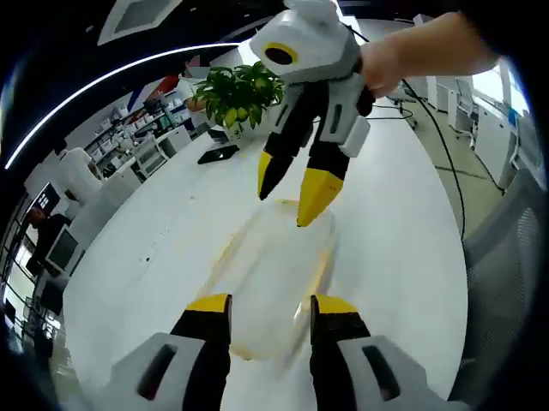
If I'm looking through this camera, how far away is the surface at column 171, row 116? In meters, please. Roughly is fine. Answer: 3.36 m
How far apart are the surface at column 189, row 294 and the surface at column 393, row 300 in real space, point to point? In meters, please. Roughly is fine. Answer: 0.29 m
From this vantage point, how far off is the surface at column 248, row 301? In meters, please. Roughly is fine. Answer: 0.22 m
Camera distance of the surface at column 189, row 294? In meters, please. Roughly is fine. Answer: 0.25 m
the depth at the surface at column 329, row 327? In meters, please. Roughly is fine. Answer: 0.07 m
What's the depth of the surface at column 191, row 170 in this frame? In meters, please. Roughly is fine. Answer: 0.63 m
